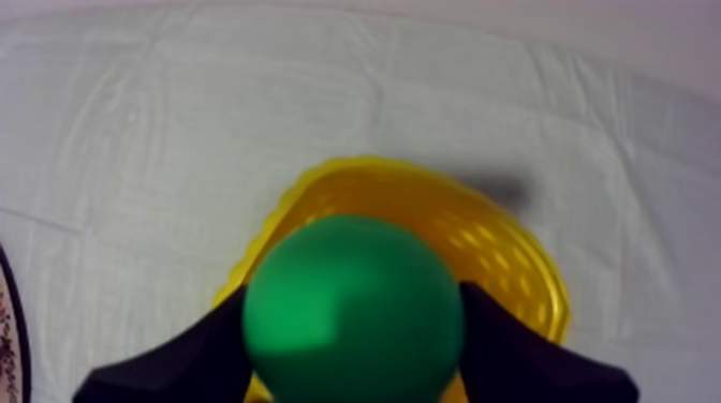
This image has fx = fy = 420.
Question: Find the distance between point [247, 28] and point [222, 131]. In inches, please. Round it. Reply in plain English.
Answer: The direct distance between point [247, 28] and point [222, 131] works out to 4 in.

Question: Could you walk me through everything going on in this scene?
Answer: A dark two-fingered gripper is holding a smooth green object close to the camera, above a yellow basket with holes in its side. The basket rests on a wrinkled, pale cloth or sheet. At the left edge, part of a round, dark-rimmed item with a speckled pattern is visible.

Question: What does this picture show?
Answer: It shows a gripper holding a smooth green object over a yellow basket on a pale, wrinkled covering.

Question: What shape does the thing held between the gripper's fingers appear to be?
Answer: It looks rounded, almost like a ball.

